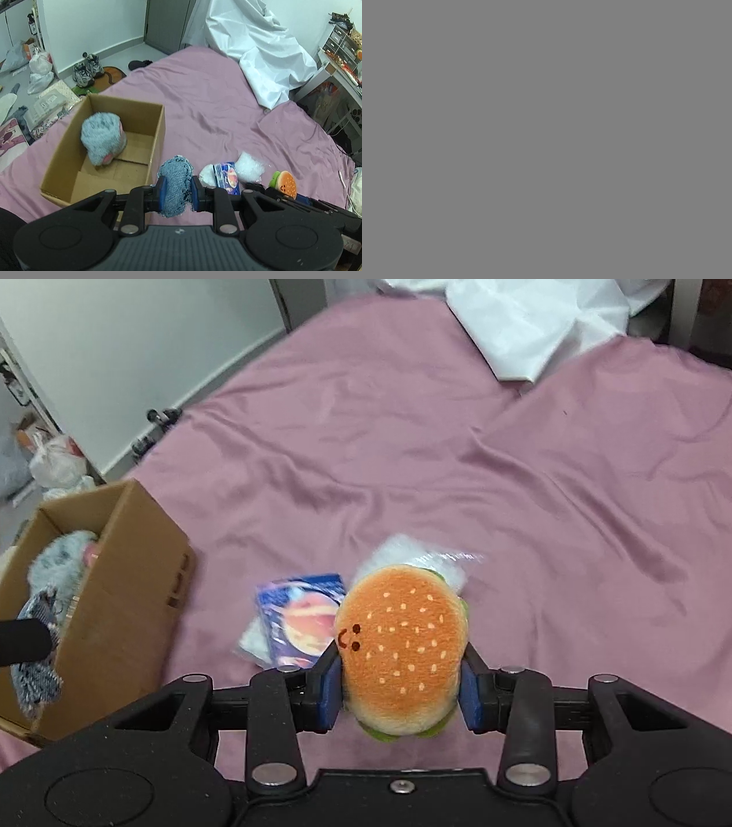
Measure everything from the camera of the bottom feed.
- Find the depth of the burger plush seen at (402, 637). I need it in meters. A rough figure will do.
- 0.12 m
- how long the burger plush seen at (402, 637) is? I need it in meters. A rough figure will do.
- 0.05 m
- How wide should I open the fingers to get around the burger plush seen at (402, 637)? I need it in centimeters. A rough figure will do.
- 4 cm
